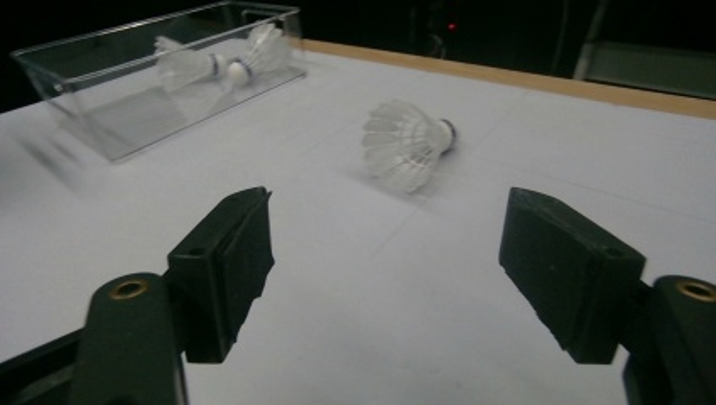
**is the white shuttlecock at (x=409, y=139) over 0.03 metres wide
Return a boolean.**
true

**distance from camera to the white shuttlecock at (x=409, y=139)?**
around 26.1 centimetres

